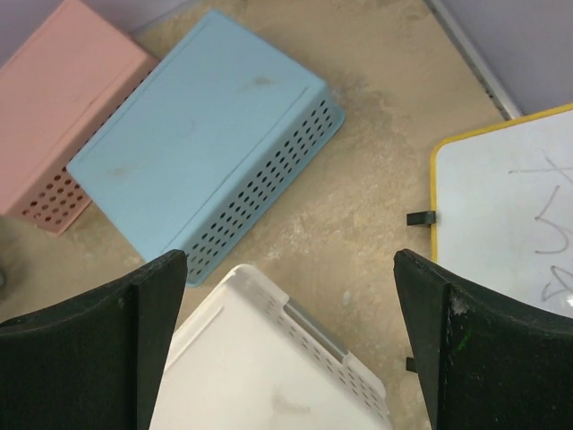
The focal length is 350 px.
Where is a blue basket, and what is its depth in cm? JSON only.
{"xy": [224, 124], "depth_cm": 38.0}
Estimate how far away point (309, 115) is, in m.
0.376
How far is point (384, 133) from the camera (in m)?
0.426
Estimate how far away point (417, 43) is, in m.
0.444
